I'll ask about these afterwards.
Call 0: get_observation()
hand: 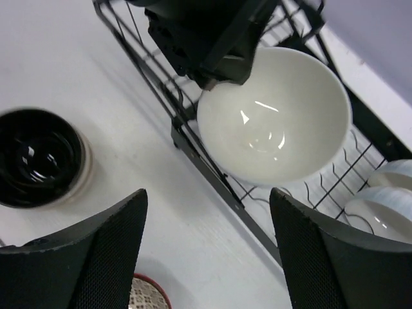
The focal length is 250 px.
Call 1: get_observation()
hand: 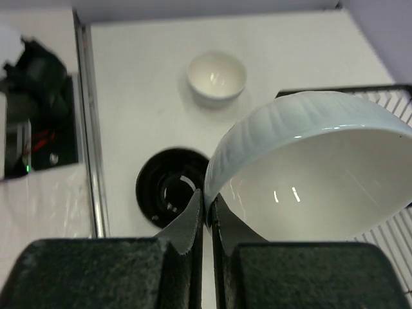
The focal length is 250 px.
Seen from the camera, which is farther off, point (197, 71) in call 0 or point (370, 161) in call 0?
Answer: point (370, 161) in call 0
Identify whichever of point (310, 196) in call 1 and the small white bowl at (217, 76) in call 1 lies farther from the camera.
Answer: small white bowl at (217, 76) in call 1
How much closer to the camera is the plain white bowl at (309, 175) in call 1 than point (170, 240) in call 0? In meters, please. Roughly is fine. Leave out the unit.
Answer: 0.19
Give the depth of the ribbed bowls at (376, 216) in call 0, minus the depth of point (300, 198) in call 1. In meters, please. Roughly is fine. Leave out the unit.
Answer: 0.18
